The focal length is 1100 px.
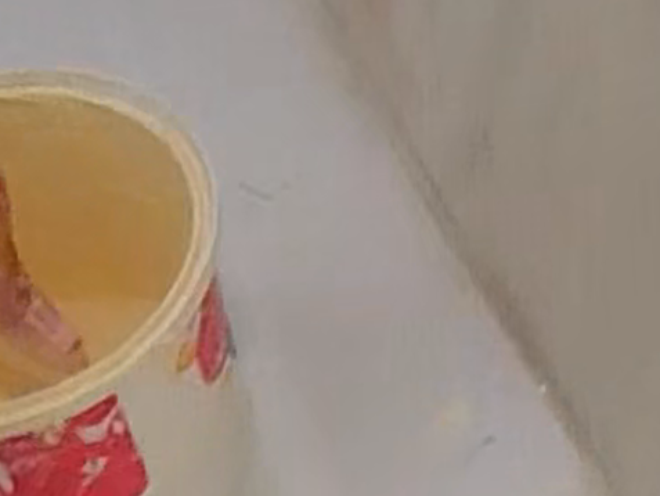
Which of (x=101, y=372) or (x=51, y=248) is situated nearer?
(x=101, y=372)

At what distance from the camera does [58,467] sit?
467mm

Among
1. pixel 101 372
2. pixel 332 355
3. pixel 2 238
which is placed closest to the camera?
pixel 101 372

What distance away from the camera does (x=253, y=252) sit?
67.4 cm

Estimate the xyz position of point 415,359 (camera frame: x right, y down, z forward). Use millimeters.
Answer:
(50, 65, 641)

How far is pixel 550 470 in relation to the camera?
592 mm

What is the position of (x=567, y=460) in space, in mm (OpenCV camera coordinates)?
(130, 116, 593)

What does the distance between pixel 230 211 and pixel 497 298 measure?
17.5 centimetres

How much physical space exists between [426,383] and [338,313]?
0.068 metres

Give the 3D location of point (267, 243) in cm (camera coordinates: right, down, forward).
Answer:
(-3.7, -0.3, 67.4)

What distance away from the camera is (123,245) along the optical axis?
60.5 cm

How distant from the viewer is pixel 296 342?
0.659 metres

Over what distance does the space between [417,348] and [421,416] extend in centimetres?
4.0

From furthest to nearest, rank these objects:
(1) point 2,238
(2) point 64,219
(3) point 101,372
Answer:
(2) point 64,219, (1) point 2,238, (3) point 101,372

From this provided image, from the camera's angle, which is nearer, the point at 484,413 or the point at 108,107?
the point at 108,107

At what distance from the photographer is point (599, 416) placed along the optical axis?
589mm

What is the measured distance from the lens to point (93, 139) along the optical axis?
1.775 ft

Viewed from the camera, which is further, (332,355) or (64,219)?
(332,355)

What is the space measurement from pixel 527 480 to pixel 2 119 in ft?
1.066

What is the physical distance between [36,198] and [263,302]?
0.489ft

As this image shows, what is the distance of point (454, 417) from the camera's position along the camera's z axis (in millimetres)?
622

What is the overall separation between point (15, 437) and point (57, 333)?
0.120 meters

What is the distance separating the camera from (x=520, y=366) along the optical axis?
619 millimetres
